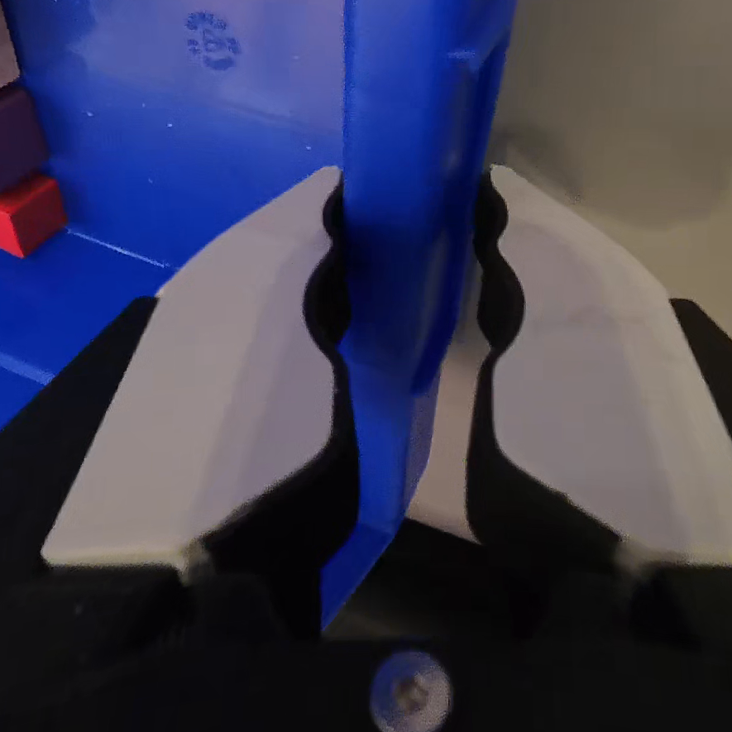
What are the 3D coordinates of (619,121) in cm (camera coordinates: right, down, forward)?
(5.3, -5.1, 12.6)

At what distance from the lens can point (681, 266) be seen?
0.483ft

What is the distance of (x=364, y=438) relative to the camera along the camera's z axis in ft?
0.517

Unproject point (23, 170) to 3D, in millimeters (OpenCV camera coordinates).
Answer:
(-101, -61, 200)

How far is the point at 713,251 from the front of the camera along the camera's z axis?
0.140 meters

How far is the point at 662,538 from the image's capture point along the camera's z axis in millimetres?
66

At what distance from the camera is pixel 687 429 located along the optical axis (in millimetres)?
74

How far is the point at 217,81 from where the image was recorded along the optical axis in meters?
0.156

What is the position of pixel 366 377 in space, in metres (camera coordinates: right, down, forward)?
(0.001, 0.000, 0.140)

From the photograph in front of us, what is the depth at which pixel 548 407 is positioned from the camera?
0.078 meters

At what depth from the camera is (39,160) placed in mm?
202

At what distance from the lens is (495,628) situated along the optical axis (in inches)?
11.18
